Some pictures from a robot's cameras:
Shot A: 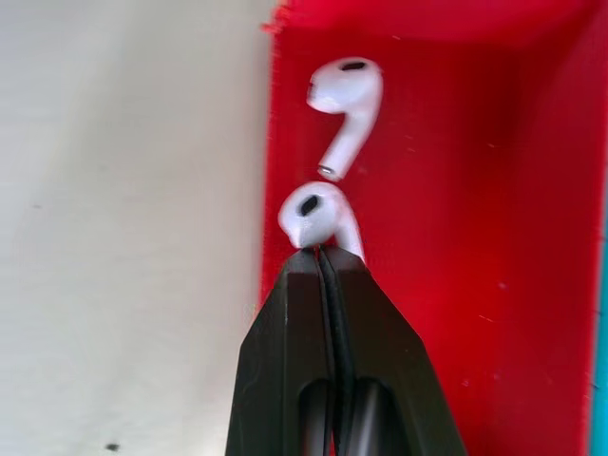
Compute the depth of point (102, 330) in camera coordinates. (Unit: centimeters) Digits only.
11.4
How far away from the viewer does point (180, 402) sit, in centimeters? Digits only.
11.6
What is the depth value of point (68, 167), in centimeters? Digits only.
11.3
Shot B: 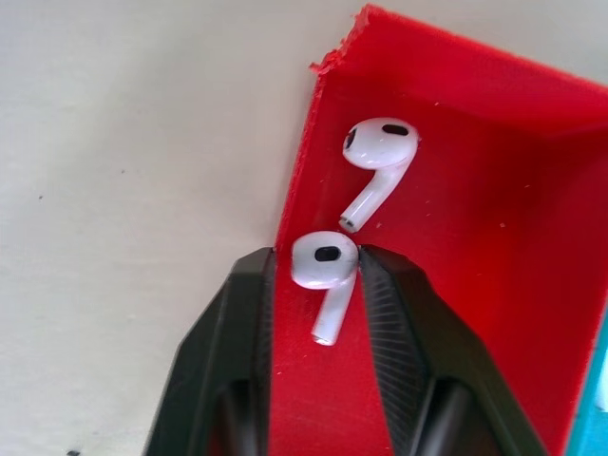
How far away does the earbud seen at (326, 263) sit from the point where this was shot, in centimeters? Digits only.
10.2
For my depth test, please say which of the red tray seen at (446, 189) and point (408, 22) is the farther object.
red tray seen at (446, 189)
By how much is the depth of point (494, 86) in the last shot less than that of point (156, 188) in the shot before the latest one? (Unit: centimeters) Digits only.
2.3
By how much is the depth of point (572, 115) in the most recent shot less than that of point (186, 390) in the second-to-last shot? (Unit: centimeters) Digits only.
2.2
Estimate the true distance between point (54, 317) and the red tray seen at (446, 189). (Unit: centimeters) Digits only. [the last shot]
12.2
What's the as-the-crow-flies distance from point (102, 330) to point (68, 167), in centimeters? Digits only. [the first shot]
5.1
